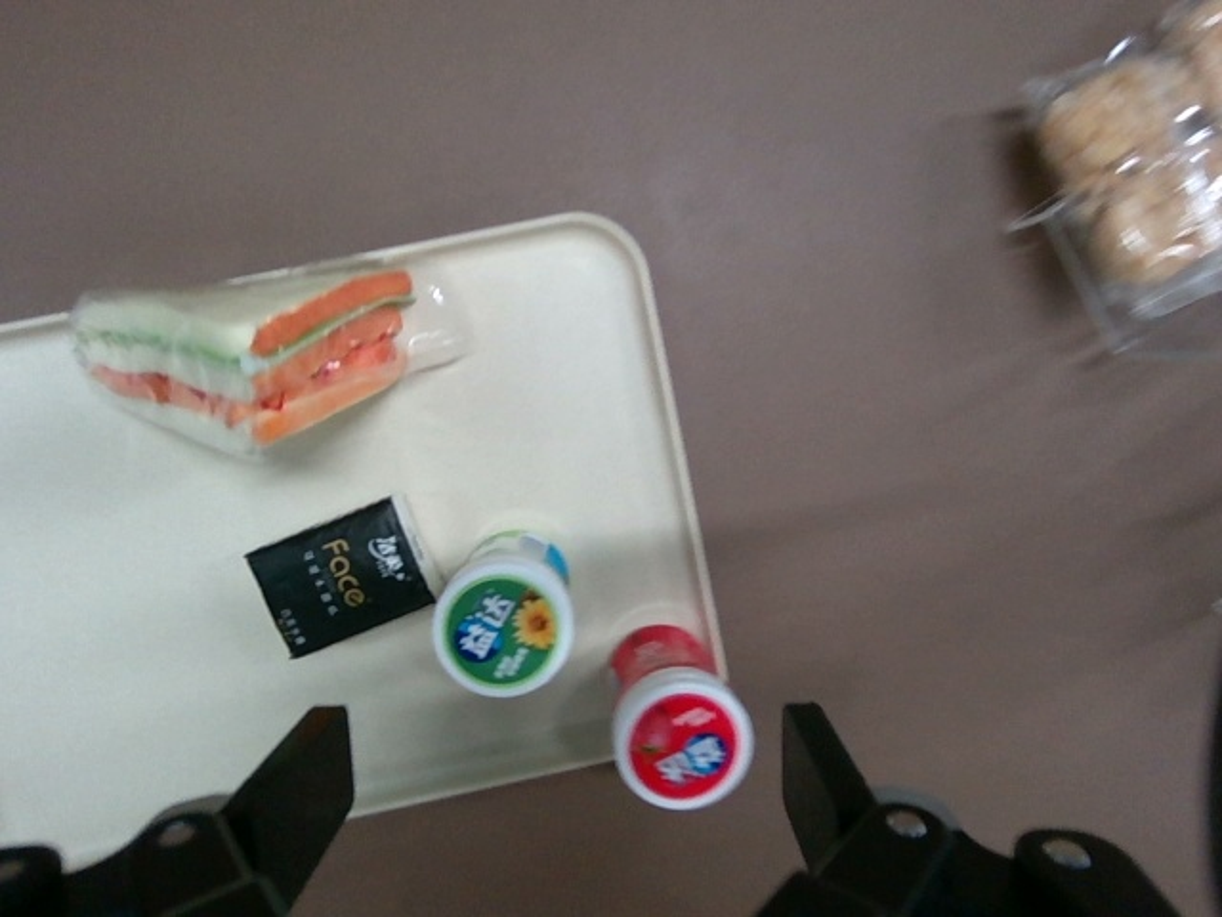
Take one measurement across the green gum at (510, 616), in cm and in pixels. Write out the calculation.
True size ~ 5.3 cm
Endpoints: (434, 616), (571, 616)
Apparent size = 571 - 434 = 137 px
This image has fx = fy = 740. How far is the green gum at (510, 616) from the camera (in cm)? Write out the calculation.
Distance = focal length * true size / apparent size = 740 * 5.3 / 137 = 28.6 cm
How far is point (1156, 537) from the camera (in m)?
0.39
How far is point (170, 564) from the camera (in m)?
0.35
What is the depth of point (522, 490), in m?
0.36
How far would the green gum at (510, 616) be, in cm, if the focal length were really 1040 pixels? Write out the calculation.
Distance = focal length * true size / apparent size = 1040 * 5.3 / 137 = 40.2 cm
